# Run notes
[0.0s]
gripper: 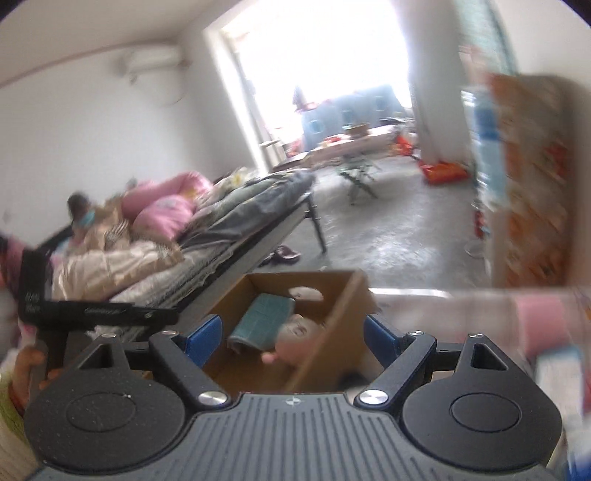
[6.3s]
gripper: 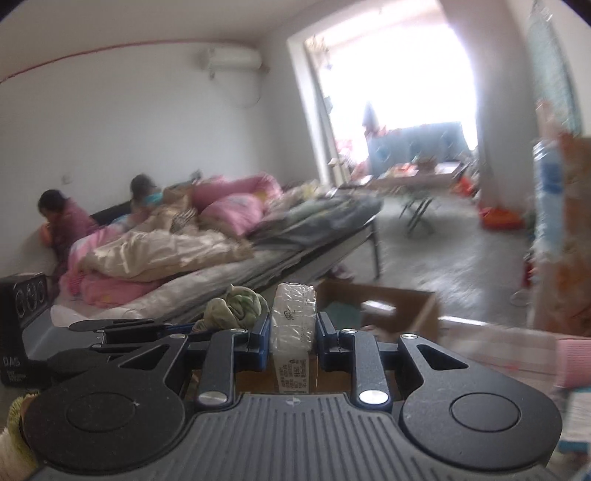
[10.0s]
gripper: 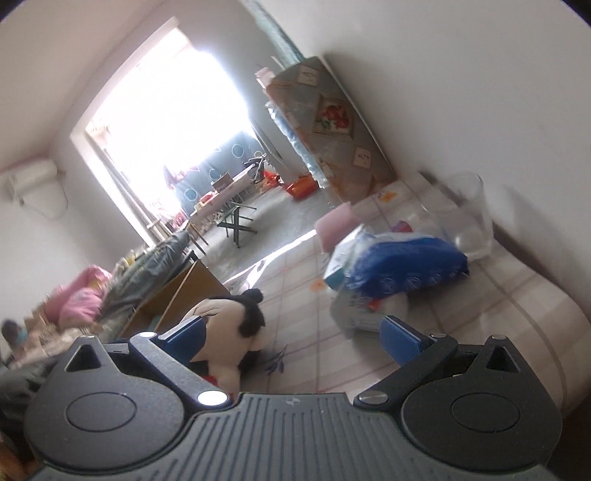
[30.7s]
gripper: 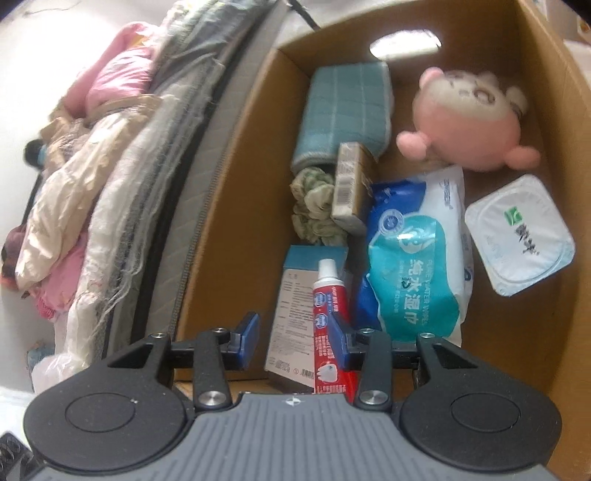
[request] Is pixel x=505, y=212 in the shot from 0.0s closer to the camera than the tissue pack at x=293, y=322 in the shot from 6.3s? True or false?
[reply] False.
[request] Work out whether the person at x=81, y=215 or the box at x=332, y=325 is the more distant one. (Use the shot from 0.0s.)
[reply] The person.
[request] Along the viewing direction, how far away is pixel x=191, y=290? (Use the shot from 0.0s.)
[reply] 0.86 m.
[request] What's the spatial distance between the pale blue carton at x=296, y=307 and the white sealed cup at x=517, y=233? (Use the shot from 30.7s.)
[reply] 0.20 m.
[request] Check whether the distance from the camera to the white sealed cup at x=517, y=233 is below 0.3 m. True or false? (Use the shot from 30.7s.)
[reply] True.
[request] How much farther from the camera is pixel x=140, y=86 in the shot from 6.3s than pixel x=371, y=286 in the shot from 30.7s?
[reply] 1.92 m.
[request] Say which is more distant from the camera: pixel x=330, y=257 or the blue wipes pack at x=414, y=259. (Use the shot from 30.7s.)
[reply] Pixel x=330, y=257.
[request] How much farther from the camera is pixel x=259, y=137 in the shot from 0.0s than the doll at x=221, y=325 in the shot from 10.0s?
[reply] 2.88 m.
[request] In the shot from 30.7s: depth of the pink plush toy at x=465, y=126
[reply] 0.15 m.
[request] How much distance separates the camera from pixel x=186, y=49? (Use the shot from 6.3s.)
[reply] 2.38 m.
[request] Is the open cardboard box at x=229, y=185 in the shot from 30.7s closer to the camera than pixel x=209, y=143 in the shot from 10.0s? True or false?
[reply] True.
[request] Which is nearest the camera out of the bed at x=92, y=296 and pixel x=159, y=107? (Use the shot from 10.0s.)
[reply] The bed at x=92, y=296.
